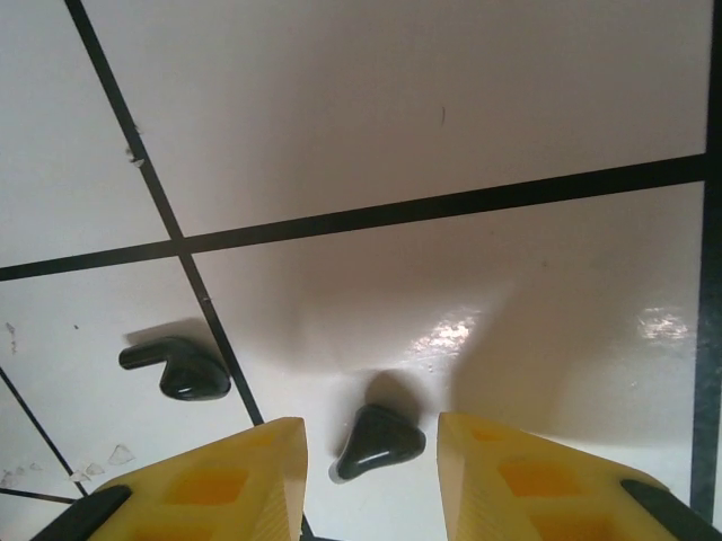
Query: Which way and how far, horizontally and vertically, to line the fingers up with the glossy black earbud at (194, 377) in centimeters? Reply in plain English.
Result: Move 4.3 cm left and 0.2 cm up to align with the glossy black earbud at (194, 377).
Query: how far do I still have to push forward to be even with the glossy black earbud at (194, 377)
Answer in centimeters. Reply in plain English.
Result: 1.8 cm forward.
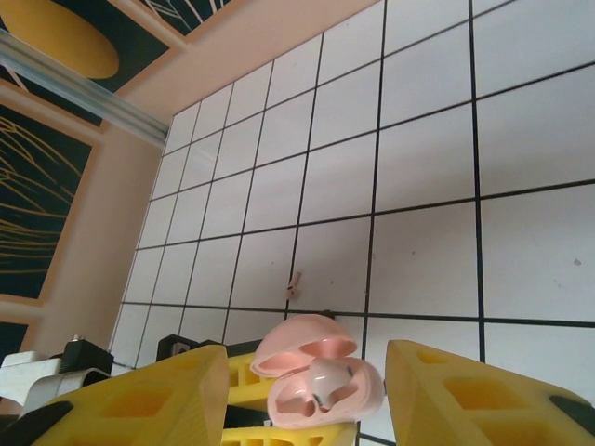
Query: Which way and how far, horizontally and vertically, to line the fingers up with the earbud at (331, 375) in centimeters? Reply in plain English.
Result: Move 1.1 cm right and 3.8 cm down to align with the earbud at (331, 375).
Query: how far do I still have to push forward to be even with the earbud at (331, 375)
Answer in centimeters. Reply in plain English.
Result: 3.0 cm forward.
